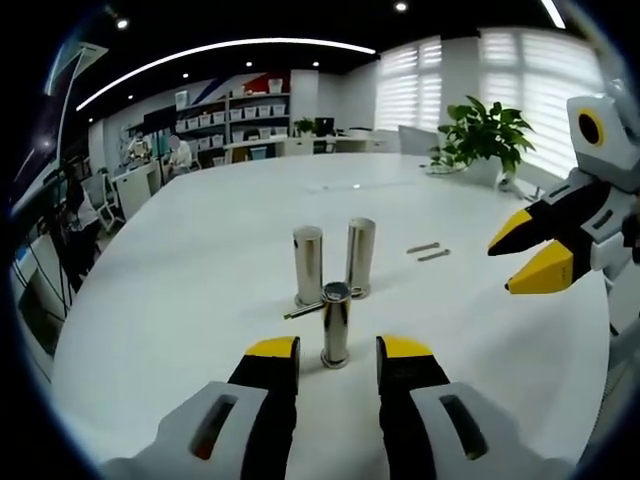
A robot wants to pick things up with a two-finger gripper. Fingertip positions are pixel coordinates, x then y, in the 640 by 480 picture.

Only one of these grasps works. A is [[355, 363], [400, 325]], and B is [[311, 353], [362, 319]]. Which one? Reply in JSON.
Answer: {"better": "B", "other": "slips"}

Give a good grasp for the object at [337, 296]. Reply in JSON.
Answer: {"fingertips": [[305, 329], [361, 332]]}

